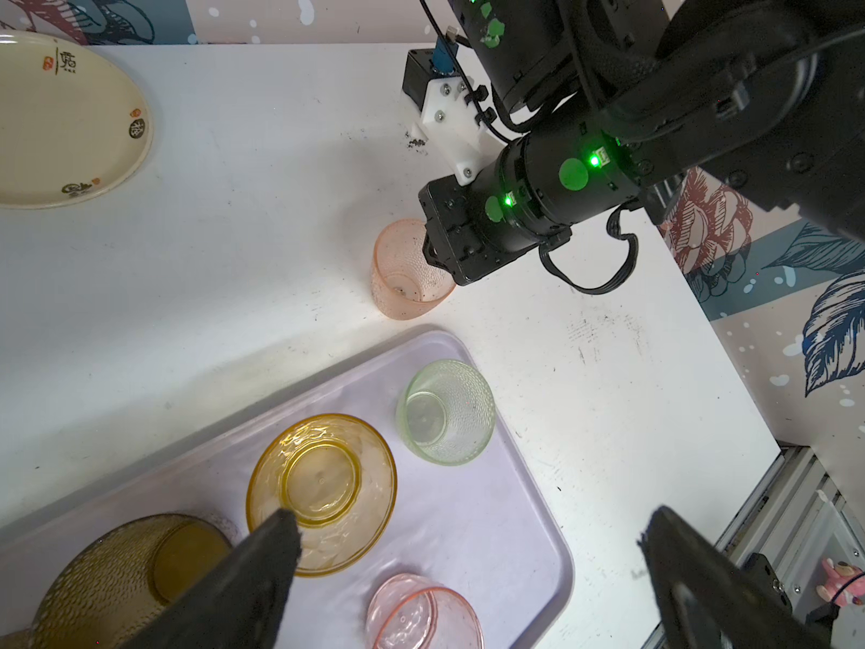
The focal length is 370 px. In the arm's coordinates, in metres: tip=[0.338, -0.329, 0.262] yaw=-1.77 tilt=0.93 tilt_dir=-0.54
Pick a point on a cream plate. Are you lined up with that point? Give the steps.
Cream plate: pixel (38, 118)
Spot straight below the gripper: (351, 492)
Gap right in the picture ≈ -0.273 m
Gap up in the picture ≈ 0.262 m
Picture right, in the arm's axes = (cos(yaw), sin(yaw)) = (cos(-1.77), sin(-1.77)) = (-0.198, -0.980)
Picture up, in the arm's axes = (-sin(yaw), cos(yaw)) = (0.980, -0.198)
Move = gap right × picture right + gap up × picture up = -0.273 × (-0.198, -0.980) + 0.262 × (0.980, -0.198) = (0.311, 0.216) m
Goal = tip + move = (0.338, -0.329) + (0.311, 0.216) = (0.649, -0.113) m
Distance to move = √(0.311² + 0.216²) = 0.379 m
Lined up (within 0.02 m)? 0.379 ≥ 0.02, so no
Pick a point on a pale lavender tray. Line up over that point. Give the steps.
Pale lavender tray: pixel (487, 534)
Spot straight below the gripper: (351, 492)
Gap right in the picture ≈ 0.125 m
Gap up in the picture ≈ -0.036 m
Picture right, in the arm's axes = (cos(yaw), sin(yaw)) = (cos(-1.77), sin(-1.77)) = (-0.198, -0.980)
Picture up, in the arm's axes = (-sin(yaw), cos(yaw)) = (0.980, -0.198)
Move = gap right × picture right + gap up × picture up = 0.125 × (-0.198, -0.980) + (-0.036) × (0.980, -0.198) = (-0.060, -0.115) m
Goal = tip + move = (0.338, -0.329) + (-0.060, -0.115) = (0.278, -0.444) m
Distance to move = √((-0.060)² + (-0.115)²) = 0.130 m
Lined up to begin with (within 0.02 m)? 0.130 ≥ 0.02, so no
